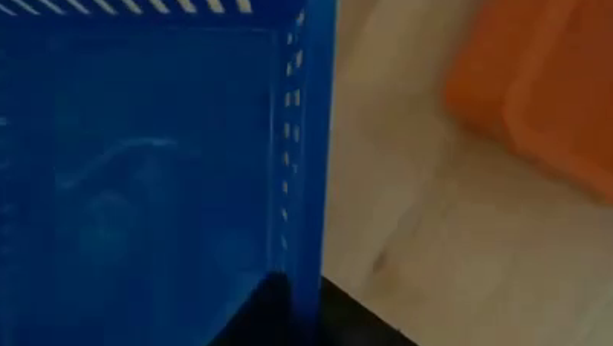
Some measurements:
Along the camera's viewing axis, the spot at (16,86) is 6 inches out.
A string stretched from the spot at (176,189) to the spot at (118,306) would measure 2 inches.
The actual distance between the spot at (32,303) and the spot at (454,308) is close to 6 inches.
Measured in 3D, the distance from the spot at (16,86) to the spot at (375,0) is 5 inches.
Relative to the camera, the spot at (118,306) sits at a depth of 6 inches.
The spot at (32,303) is at a depth of 6 inches.
Measured from the camera, the spot at (176,189) is 6 inches away.
Looking through the camera, the spot at (454,308) is about 7 inches away.
